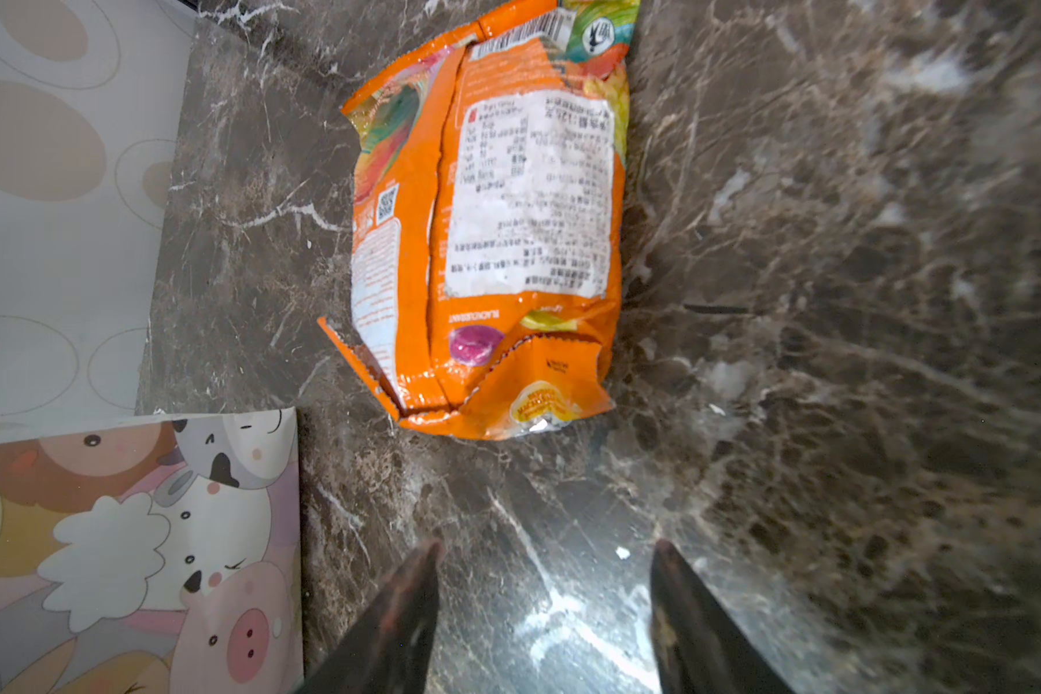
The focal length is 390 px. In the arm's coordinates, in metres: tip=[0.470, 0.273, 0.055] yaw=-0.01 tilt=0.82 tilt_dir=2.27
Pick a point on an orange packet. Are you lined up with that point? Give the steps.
Orange packet: at (491, 124)
Where the gripper would land, going straight down: (607, 521)
Gap right in the image: about -0.016 m
Gap up in the image: about 0.115 m
Image right, in the arm's axes = (cos(yaw), sin(yaw)) = (cos(-0.01), sin(-0.01)) = (1.000, -0.010)
Image up, in the arm's axes = (-sin(yaw), cos(yaw)) = (0.010, 1.000)
Move = gap right * image right + gap up * image up = -0.016 * (1.000, -0.010) + 0.115 * (0.010, 1.000) = (-0.015, 0.115) m
Goal = tip + move = (0.470, 0.273) + (-0.015, 0.115) = (0.455, 0.388) m
Distance to move = sqrt((-0.015)^2 + 0.115^2) = 0.116 m
Lined up (within 0.02 m)? 0.116 >= 0.02, so no
